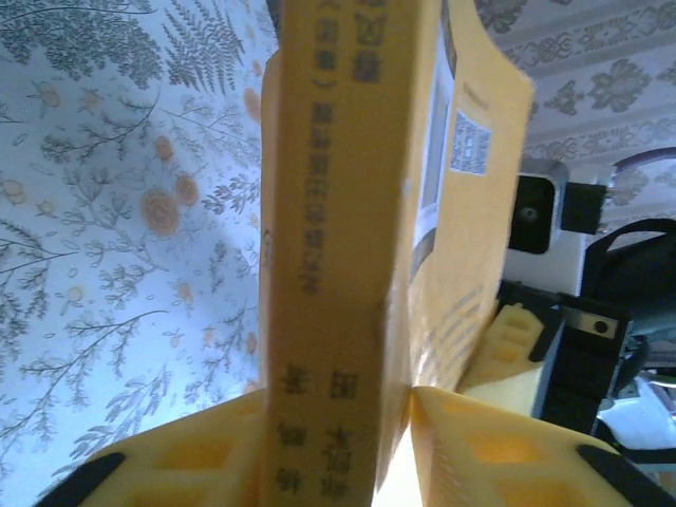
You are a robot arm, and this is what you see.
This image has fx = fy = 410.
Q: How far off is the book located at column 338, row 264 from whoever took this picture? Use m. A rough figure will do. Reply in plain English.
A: Roughly 0.05 m from the viewpoint.
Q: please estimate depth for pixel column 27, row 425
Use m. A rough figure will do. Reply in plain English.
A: The camera is 0.22 m from pixel column 27, row 425.
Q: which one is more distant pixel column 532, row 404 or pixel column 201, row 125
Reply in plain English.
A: Pixel column 201, row 125 is the more distant one.
